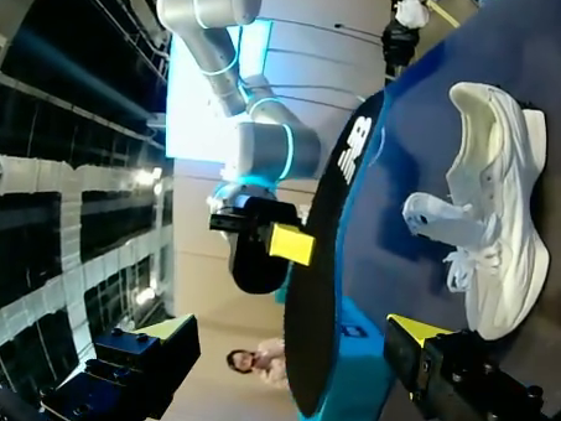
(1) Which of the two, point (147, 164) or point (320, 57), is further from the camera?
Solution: Point (147, 164)
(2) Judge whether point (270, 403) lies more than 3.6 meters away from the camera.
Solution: No
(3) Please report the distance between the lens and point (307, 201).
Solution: 2.33 meters
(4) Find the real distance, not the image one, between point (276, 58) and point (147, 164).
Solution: 5.12 meters
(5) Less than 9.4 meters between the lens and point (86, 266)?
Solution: Yes
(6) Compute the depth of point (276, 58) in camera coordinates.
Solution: 2.08 meters
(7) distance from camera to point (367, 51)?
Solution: 2.10 meters
